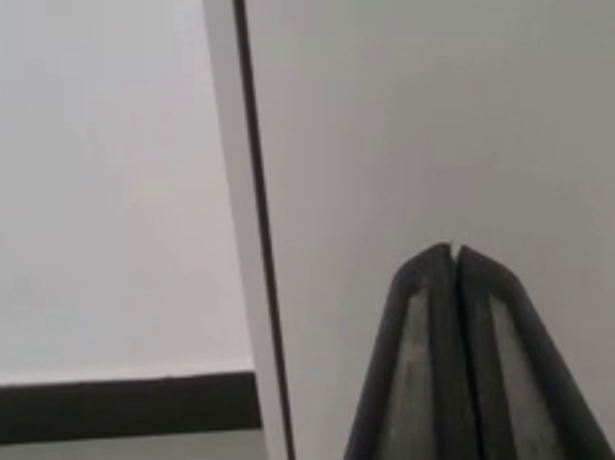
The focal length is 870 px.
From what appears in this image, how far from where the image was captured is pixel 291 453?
1.094 feet

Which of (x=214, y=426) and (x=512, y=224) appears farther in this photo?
(x=214, y=426)

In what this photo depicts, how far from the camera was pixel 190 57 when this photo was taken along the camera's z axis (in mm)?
526

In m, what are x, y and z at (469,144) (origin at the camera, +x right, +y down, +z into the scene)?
(0.047, -0.024, 0.253)

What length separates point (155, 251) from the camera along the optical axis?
0.61m

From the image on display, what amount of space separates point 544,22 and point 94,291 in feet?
1.51

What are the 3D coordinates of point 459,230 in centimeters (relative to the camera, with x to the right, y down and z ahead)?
(4.7, 0.0, 26.7)

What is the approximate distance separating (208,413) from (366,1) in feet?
1.71

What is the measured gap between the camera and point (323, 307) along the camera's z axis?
0.28 metres

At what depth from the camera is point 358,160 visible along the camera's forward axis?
253 mm

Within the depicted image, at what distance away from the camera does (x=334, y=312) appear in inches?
11.32

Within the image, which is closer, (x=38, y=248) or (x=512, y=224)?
(x=512, y=224)

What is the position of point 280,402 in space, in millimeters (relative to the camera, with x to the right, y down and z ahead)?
(-9, 63, 314)

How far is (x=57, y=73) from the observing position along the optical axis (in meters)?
0.53

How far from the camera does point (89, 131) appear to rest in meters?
0.55

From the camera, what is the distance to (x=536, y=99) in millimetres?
247

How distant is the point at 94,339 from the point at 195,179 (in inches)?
6.45

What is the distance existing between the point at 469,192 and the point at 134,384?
18.60 inches

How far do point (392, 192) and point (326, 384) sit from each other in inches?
3.36

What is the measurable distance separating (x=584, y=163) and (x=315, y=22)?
9.4 centimetres
